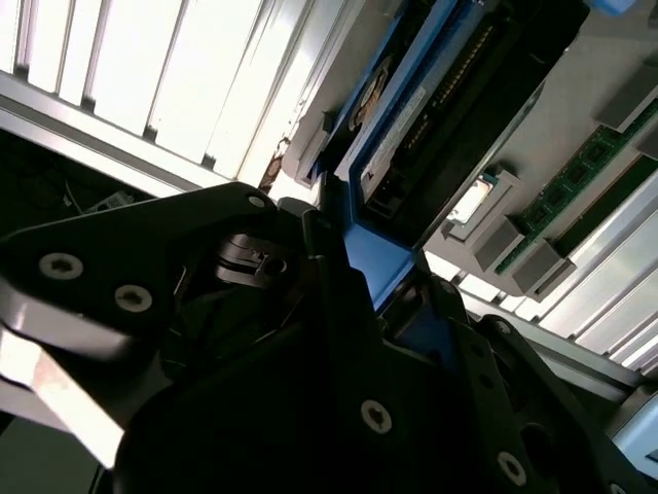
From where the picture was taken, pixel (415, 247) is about 12.9 cm away.
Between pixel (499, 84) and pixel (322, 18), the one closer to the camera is pixel (499, 84).
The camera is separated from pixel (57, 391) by 6.5 cm.
